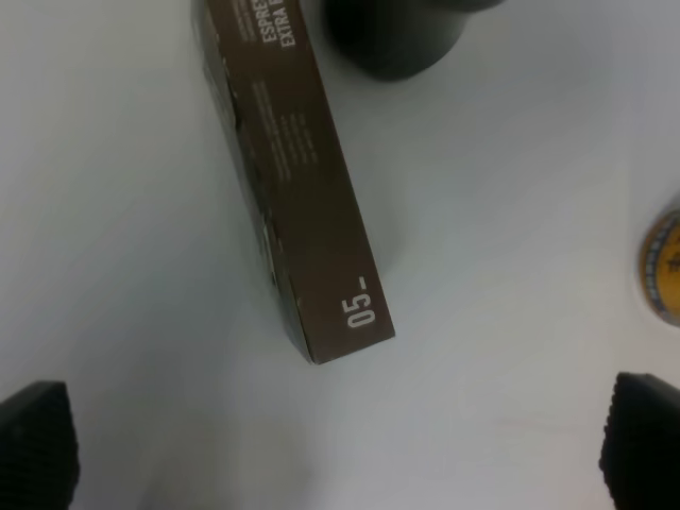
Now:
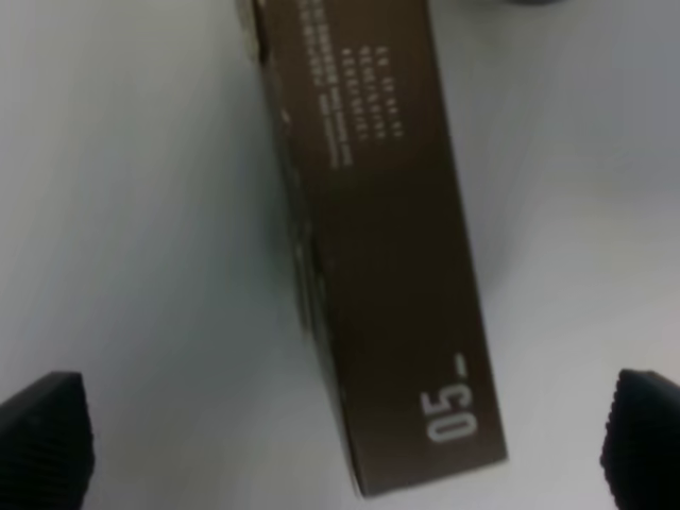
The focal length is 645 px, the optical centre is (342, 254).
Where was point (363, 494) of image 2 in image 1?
[314, 362]
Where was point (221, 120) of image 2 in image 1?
[206, 164]
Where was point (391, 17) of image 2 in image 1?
[304, 95]
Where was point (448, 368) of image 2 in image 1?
[356, 285]
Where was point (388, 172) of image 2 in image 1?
[311, 177]
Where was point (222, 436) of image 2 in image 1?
[222, 375]
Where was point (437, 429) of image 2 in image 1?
[353, 320]
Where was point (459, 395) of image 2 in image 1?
[363, 300]
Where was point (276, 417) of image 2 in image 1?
[257, 358]
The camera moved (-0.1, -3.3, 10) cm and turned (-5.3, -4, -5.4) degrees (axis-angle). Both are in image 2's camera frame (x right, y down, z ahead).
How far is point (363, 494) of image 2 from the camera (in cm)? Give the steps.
Same point in image 1: (314, 362)
Lens distortion: small
Corrected for the turn = (314, 362) rotated by (5.3, 4, 5.4) degrees = (352, 300)
Disparity in y = 300 - 494 = -194 px
Pixels from centre = 300 - 254 = 46 px
Depth = (focal length * move down - pixels from centre * move ahead) / disparity = (645 * (-3.3) - 46 * 10) / (-194) = (-2128.5 - 460) / (-194) = -2588.5 / (-194) = 13.3 cm
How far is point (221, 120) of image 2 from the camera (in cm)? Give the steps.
Same point in image 1: (206, 164)
Lens distortion: small
Corrected for the turn = (206, 164) rotated by (5.3, 4, 5.4) degrees = (262, 93)
Disparity in x = 262 - 221 = 41 px
Pixels from centre = 262 - 342 = -80 px
Depth = (focal length * move right - pixels from centre * move ahead) / disparity = (645 * (-0.1) - (-80) * 10) / 41 = (-64.5 - (-800)) / 41 = 735.5 / 41 = 17.9 cm
